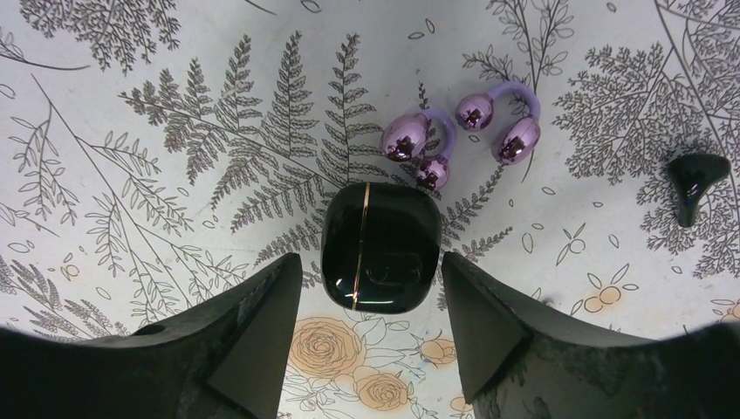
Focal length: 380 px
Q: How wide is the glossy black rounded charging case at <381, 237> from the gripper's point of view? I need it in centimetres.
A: 4.2
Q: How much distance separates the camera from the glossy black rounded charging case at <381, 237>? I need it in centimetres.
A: 13.2
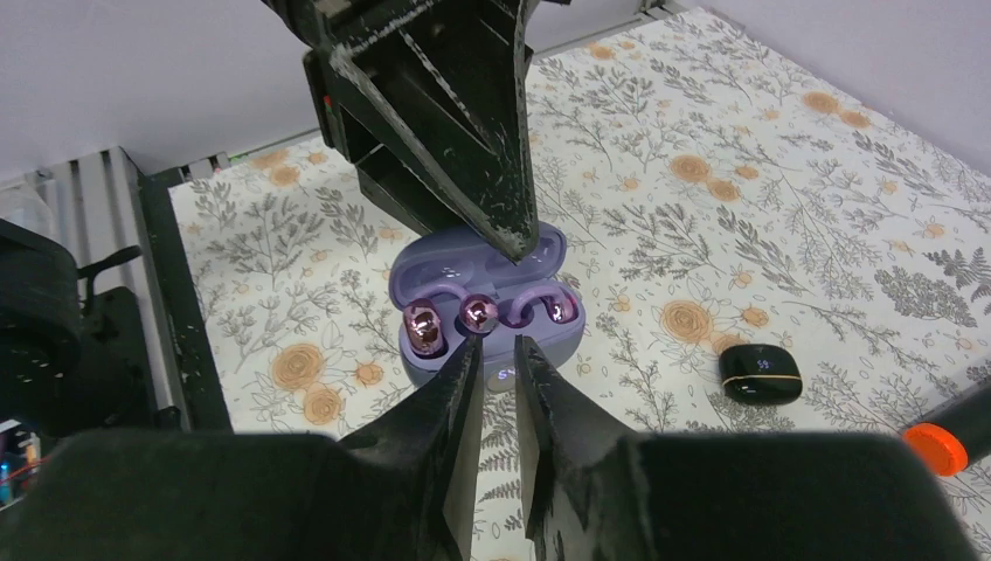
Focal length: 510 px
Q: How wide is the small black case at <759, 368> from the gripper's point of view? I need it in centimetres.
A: 5.1
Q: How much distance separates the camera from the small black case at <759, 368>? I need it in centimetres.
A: 35.0
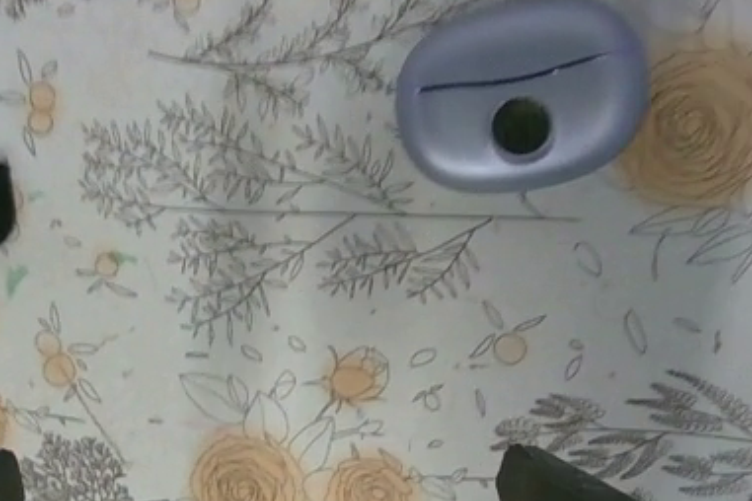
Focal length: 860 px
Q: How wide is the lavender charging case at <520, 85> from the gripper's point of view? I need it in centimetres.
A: 6.2
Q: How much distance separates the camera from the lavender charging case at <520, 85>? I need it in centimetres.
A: 21.2
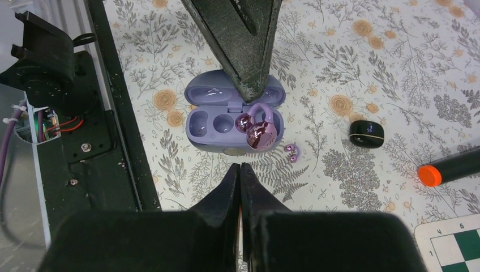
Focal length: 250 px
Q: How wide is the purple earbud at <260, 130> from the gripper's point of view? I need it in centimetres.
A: 2.0
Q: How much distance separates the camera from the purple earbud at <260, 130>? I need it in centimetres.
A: 14.2
